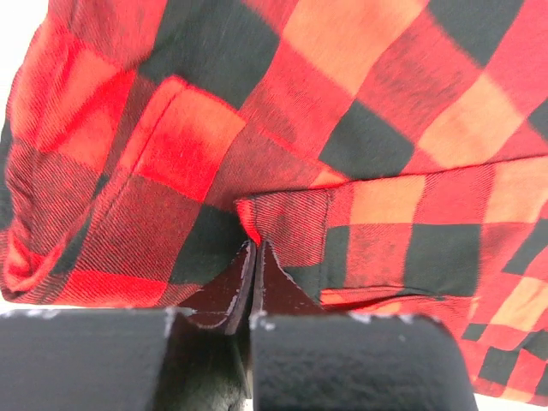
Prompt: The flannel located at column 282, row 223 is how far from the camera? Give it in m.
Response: 0.144

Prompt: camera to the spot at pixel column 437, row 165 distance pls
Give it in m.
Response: 0.161

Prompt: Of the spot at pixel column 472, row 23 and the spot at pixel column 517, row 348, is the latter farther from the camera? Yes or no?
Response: Yes.

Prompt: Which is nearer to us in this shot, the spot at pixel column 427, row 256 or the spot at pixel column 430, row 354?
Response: spot at pixel column 430, row 354

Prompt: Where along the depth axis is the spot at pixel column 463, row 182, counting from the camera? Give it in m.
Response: 0.166

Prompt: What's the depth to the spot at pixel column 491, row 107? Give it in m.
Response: 0.151

